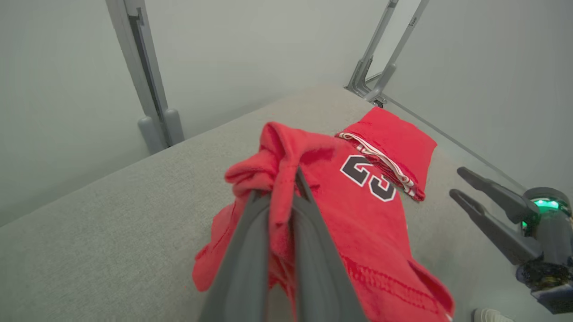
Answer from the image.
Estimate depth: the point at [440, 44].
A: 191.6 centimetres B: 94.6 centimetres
B

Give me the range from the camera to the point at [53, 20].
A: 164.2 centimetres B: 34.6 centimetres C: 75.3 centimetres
B

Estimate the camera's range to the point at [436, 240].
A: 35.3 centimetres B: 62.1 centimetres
A

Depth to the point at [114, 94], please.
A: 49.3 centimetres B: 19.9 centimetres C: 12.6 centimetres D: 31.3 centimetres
A

